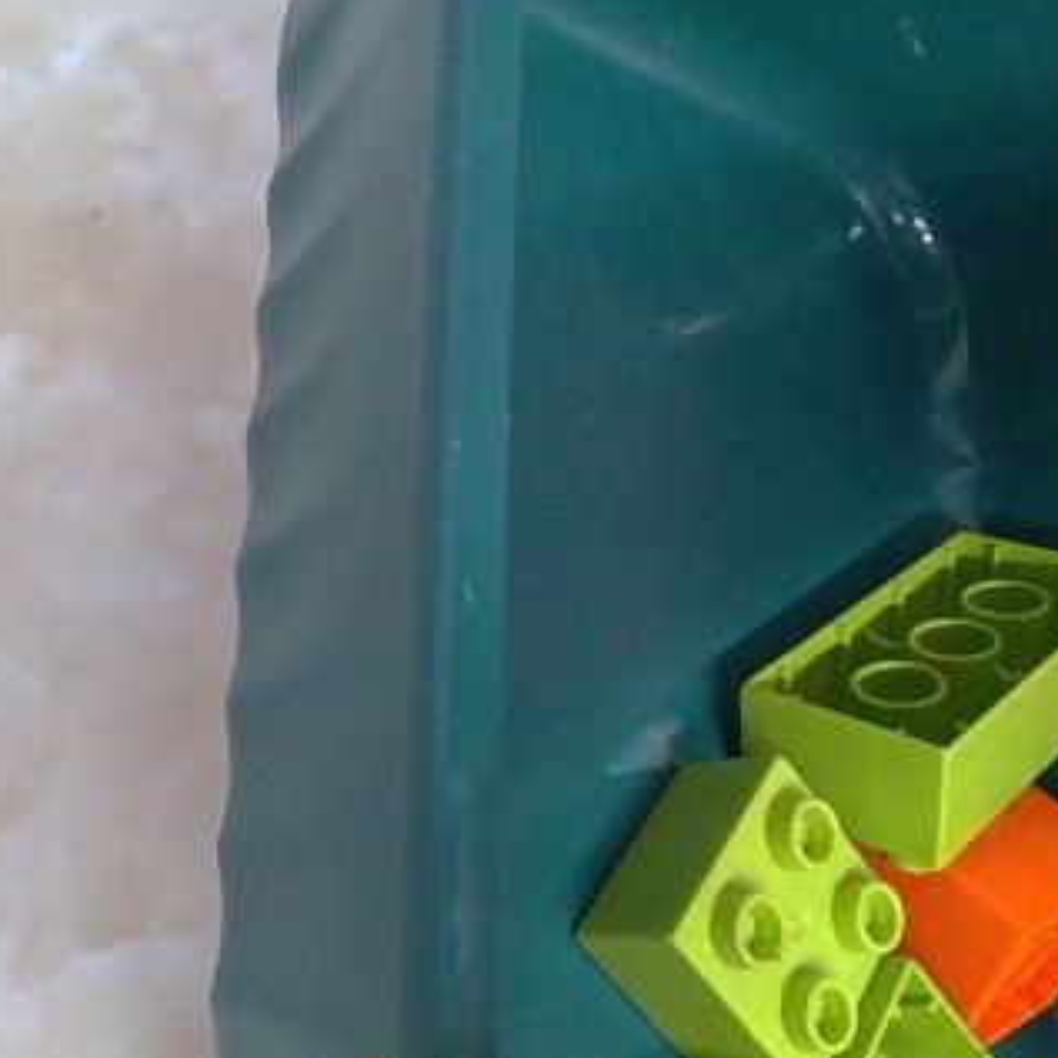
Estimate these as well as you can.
is the small green brick @ x=745, y=922 thinner than 3 in across
yep

For the log: distance between the teal tray @ x=762, y=221 and the small green brick @ x=745, y=922? Use inches. Round it. Answer in a sentence.
Measured point to point, the teal tray @ x=762, y=221 and the small green brick @ x=745, y=922 are 5 in apart.

Compute the depth of the small green brick @ x=745, y=922 in camera coordinates. Use inches. Round it. Answer in a sentence.
From the lens, the small green brick @ x=745, y=922 is about 6 in away.

Tell me how far into the scene the orange brick @ x=1006, y=922 sits, measured from the camera. Use inches. Round it. Answer in a sentence.
In this image, the depth of the orange brick @ x=1006, y=922 is roughly 7 in.

Depth estimate for the teal tray @ x=762, y=221, please. Use inches. Round it. Answer in a sentence.
The distance between the lens and the teal tray @ x=762, y=221 is 8 in.

